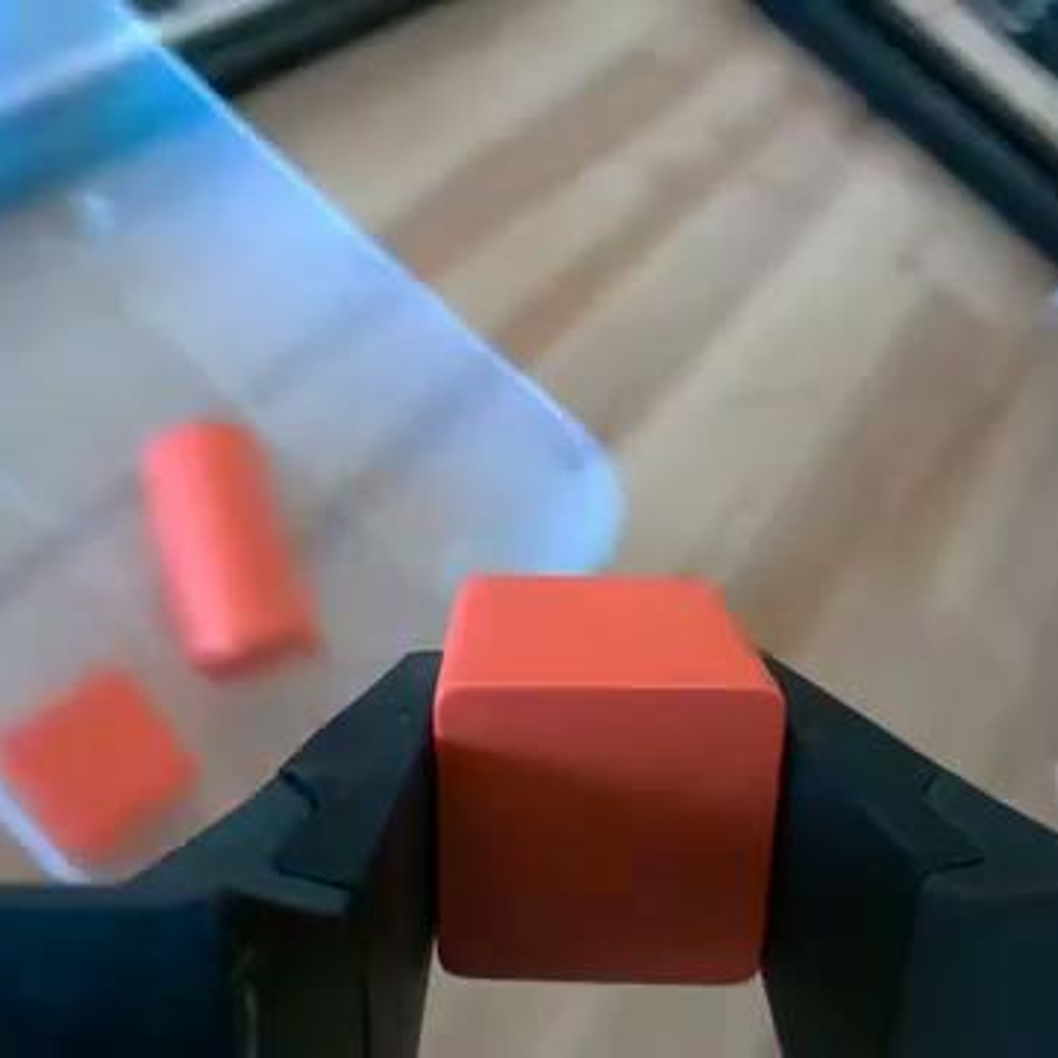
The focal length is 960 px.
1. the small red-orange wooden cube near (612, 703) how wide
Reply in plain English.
Probably around 3.0 centimetres.
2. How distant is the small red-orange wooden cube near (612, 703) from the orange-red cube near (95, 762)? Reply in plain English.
The distance is about 15.1 centimetres.
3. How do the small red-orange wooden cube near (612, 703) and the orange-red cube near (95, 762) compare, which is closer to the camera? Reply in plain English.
the small red-orange wooden cube
